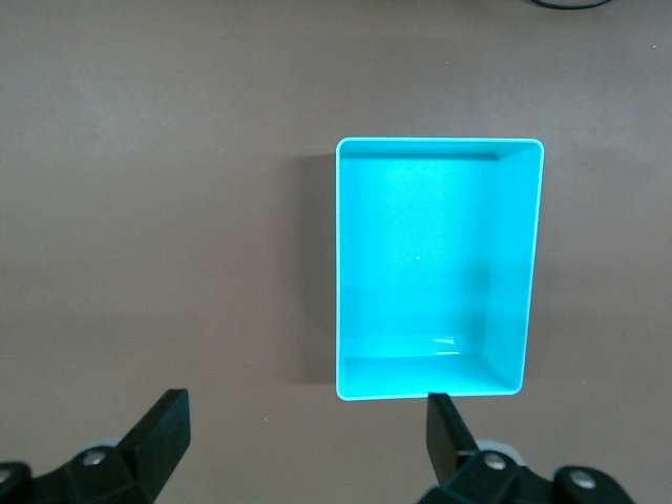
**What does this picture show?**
An empty bright blue rectangular bin sits on a plain grey-brown surface, with two black gripper fingers reaching in from the bottom edge.

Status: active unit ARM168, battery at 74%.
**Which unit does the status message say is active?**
ARM168

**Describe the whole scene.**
The camera looks down on a smooth grey-brown surface with an empty, bright blue rectangular bin right of centre. Two black gripper fingers with visible screws come in from the bottom left and bottom right. A bit of a thin dark loop, perhaps a cable, shows at the top edge.

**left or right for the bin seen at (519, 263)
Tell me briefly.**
right

